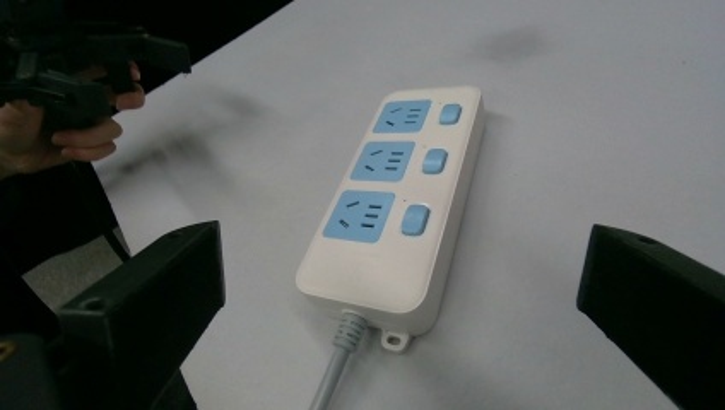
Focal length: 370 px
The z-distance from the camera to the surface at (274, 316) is 0.218 m.
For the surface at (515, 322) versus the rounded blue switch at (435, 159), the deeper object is the rounded blue switch at (435, 159).
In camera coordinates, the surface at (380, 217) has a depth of 0.199 m.
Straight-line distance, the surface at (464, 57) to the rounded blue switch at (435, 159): 0.162 m.
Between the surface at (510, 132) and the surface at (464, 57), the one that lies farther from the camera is the surface at (464, 57).
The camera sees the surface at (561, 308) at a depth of 0.168 m.
